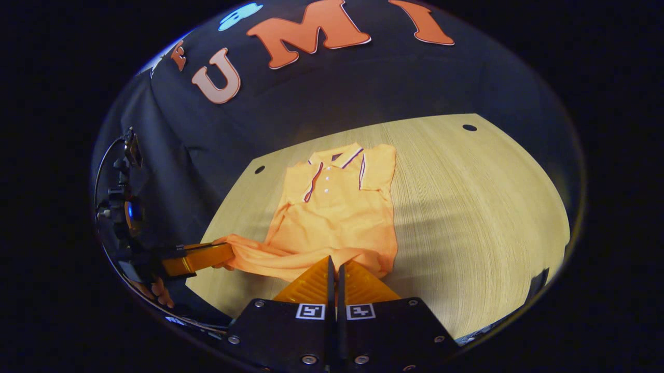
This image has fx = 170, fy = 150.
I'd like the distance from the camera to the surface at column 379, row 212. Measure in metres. Its depth is about 0.291 metres.
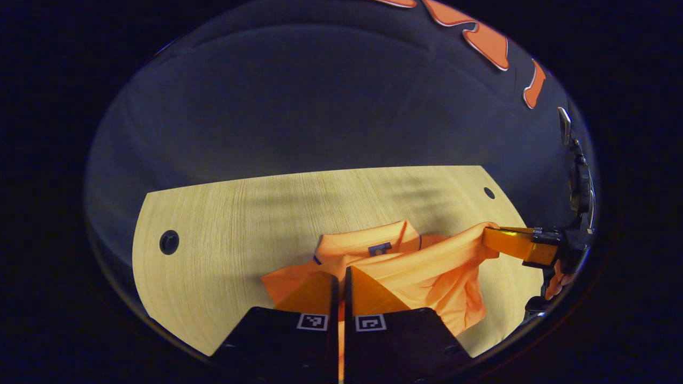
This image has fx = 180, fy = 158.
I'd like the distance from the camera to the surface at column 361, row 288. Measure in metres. Its depth is about 0.102 metres.
